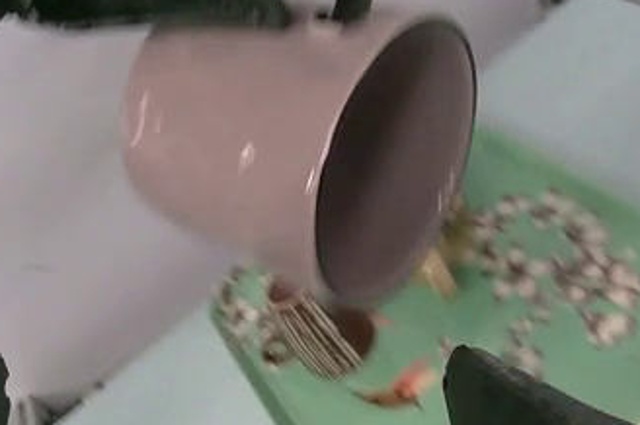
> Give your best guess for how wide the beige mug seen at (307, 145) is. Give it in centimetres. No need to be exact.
around 7cm
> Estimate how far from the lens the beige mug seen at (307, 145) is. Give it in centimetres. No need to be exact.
around 20cm
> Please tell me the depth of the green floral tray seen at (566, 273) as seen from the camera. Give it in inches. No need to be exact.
around 22in
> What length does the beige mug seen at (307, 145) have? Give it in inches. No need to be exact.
around 4in
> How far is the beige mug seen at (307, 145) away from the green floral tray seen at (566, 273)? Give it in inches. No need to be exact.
around 17in
